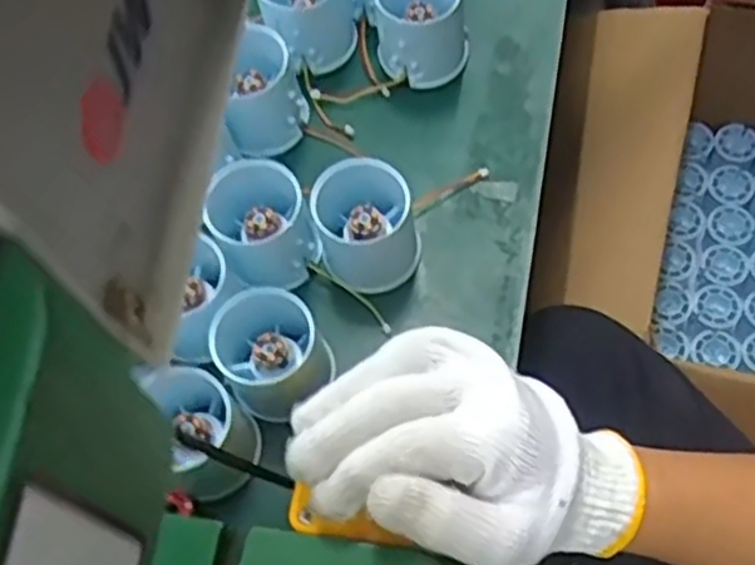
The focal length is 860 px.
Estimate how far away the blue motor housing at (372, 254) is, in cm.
46.3
